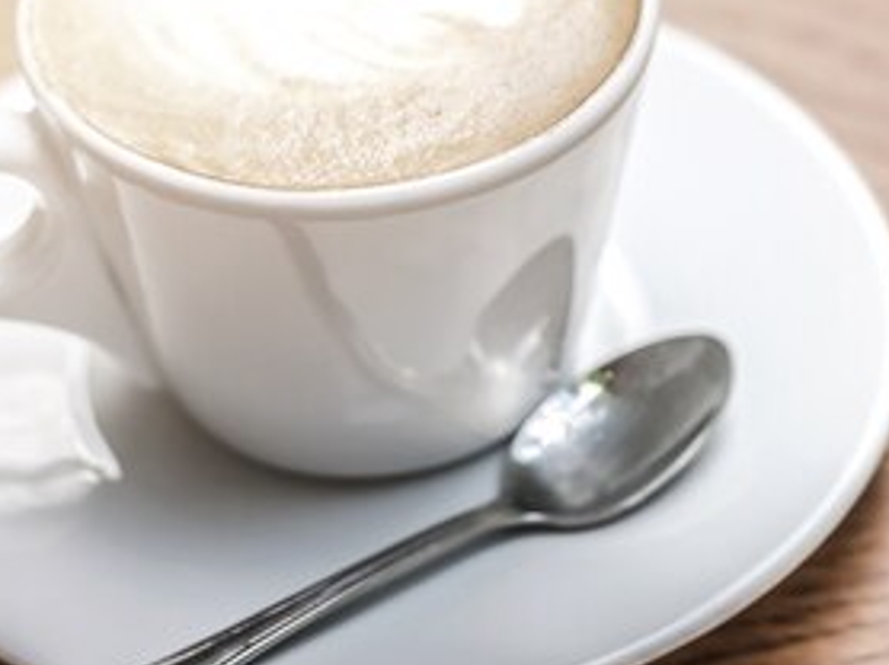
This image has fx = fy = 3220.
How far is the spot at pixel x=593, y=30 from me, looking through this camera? About 47.0 cm from the camera.
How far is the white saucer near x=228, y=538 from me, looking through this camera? About 47.0 cm from the camera.
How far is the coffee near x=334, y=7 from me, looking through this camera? About 47.1 cm from the camera.
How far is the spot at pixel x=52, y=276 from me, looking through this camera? About 47.1 cm from the camera.
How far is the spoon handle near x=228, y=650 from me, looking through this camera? About 43.9 cm from the camera.
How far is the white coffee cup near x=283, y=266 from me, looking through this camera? About 44.6 cm from the camera.
